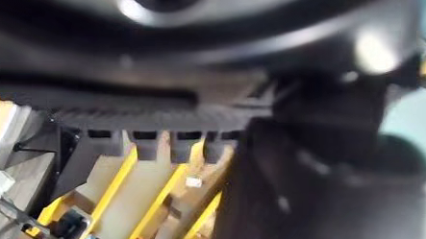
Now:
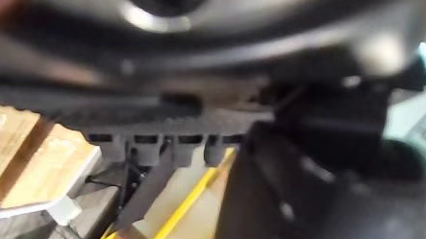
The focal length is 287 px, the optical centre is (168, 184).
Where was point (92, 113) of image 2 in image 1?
on the gripper
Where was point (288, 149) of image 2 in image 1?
on the gripper
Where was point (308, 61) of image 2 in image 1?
on the gripper
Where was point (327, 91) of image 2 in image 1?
on the gripper
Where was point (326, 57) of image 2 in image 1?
on the gripper
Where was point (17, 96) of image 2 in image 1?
on the gripper
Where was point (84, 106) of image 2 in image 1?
on the gripper
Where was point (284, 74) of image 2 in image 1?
on the gripper
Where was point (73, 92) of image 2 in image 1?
on the gripper
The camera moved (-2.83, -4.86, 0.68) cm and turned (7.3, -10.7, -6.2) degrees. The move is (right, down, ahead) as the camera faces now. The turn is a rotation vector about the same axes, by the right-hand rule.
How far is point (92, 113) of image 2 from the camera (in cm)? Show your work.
Match in image 1: it moves with the camera, so can't triangulate
Estimated depth ≈ 7.0 cm
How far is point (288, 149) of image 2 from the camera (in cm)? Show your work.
Match in image 1: it moves with the camera, so can't triangulate
Estimated depth ≈ 5.2 cm
